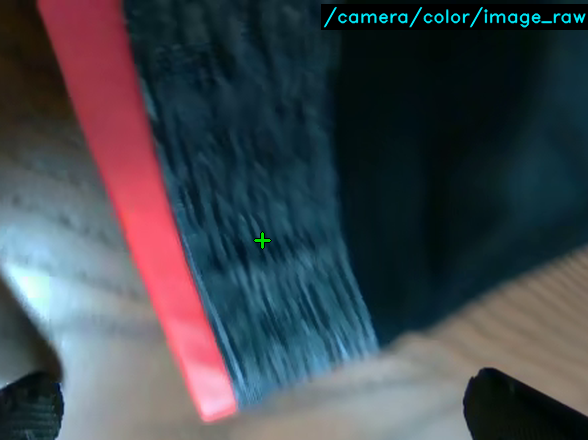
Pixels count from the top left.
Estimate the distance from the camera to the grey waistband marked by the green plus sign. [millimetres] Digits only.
102
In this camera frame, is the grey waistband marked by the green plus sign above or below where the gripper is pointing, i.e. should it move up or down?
up
